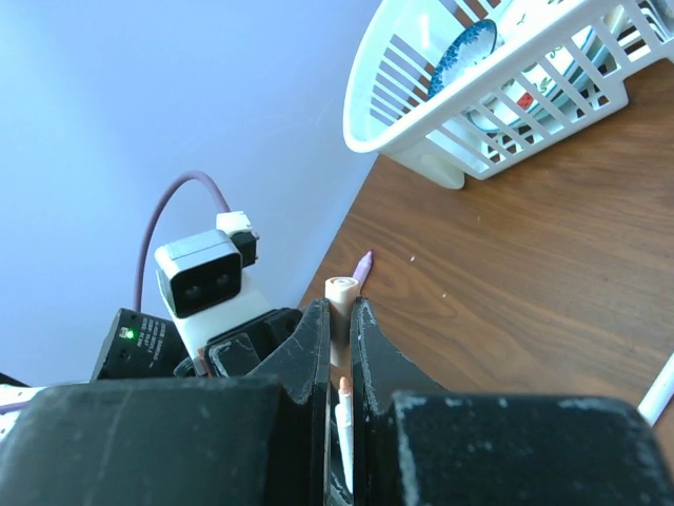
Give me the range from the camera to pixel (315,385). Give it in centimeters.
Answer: Around 7.6 cm.
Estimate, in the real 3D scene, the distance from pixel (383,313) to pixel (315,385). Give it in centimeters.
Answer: I get 51.1 cm.
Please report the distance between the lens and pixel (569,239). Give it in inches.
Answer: It's 16.0 in away.
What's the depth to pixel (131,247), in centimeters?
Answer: Somewhere near 65.4 cm.
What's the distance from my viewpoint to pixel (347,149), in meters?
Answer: Close to 0.765 m.
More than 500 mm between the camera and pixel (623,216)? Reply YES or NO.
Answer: NO.
